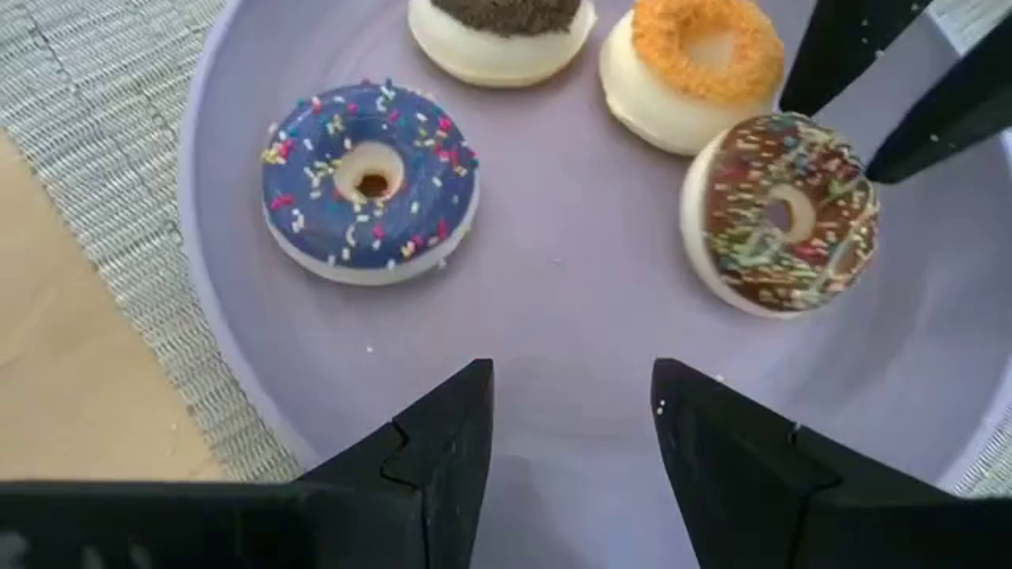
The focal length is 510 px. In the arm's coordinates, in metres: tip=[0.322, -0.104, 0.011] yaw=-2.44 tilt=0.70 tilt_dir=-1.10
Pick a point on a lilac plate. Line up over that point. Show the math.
Lilac plate: at (239, 285)
Spot straight below the gripper: (548, 384)
Gap right in the image ≈ -0.065 m
Gap up in the image ≈ 0.017 m
Image right, in the arm's axes = (cos(yaw), sin(yaw)) = (cos(-2.44), sin(-2.44)) = (-0.764, -0.645)
Image up, in the arm's axes = (-sin(yaw), cos(yaw)) = (0.645, -0.764)
Move = gap right * image right + gap up * image up = -0.065 * (-0.764, -0.645) + 0.017 * (0.645, -0.764) = (0.061, 0.029) m
Goal = tip + move = (0.322, -0.104) + (0.061, 0.029) = (0.383, -0.075) m
Distance to move = sqrt(0.061^2 + 0.029^2) = 0.068 m
Lined up already (within 0.02 m)? 0.068 >= 0.02, so no
